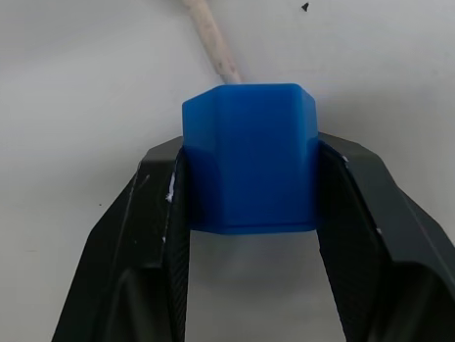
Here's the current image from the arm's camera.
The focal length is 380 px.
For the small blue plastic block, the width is 28 mm.
